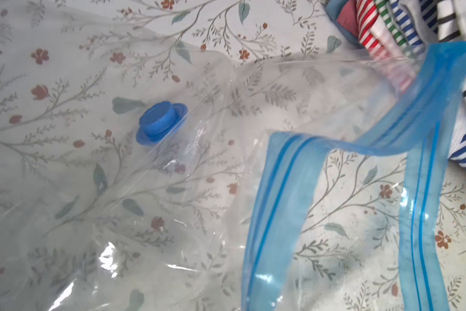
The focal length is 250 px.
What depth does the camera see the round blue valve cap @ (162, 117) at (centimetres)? 23.6 cm
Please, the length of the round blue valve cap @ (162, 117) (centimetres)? 5.6 cm
